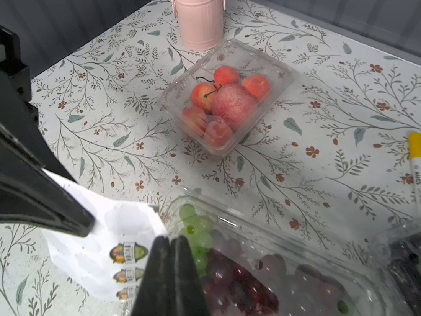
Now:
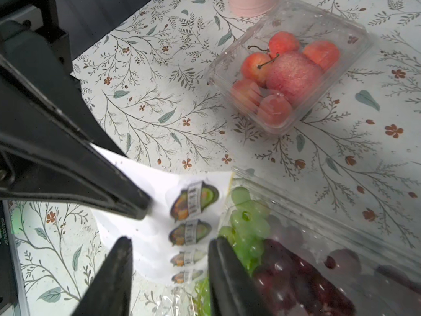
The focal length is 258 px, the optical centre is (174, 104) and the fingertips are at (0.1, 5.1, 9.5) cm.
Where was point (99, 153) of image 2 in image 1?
[50, 177]
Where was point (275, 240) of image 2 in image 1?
[217, 251]
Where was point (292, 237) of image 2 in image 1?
[233, 248]
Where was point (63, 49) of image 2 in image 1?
[23, 80]
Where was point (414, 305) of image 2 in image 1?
[324, 295]
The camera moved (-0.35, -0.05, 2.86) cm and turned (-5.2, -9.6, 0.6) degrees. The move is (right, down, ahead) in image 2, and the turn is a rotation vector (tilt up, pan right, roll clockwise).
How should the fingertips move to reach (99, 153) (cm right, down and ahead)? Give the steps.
Match in image 1: (50, 177)
Lens distortion: small, but non-square pixels can throw off triangulation
Depth by eye ≈ 9.4 cm
Right of the camera = (x - centre x) × depth / focal length = (99 - 174) × 9.4 / 258 = -2.7 cm
Down from the camera = (y - centre y) × depth / focal length = (153 - 104) × 9.4 / 258 = 1.8 cm
From the fingertips = (right, down, depth) - fingertips = (-2.7, 1.8, 9.4) - (0.1, 5.1, 9.5) = (-2.8, -3.3, -0.1) cm
Would closing now pinch that exact spot? no
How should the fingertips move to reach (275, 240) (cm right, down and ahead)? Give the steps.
Match in image 1: (217, 251)
Lens distortion: small
Corrected for the turn = (217, 251) rotated by (5.2, 9.6, -0.6) degrees = (261, 226)
Shift in x = 261 - 275 = -14 px
Pixels from centre = 261 - 174 = 87 px
Depth = (focal length × move right - pixels from centre × move ahead) / shift = (258 × (-0.35) - 87 × 2.86) / (-14) = (-90.3 - 248.82) / (-14) = -339.12 / (-14) = 24.2 cm
Right of the camera ≈ 9.6 cm
Down from the camera ≈ 11.9 cm
From the fingertips = (right, down, depth) - fingertips = (9.6, 11.9, 24.2) - (0.1, 5.1, 9.5) = (9.5, 6.8, 14.7) cm
Would closing now pinch that exact spot? no
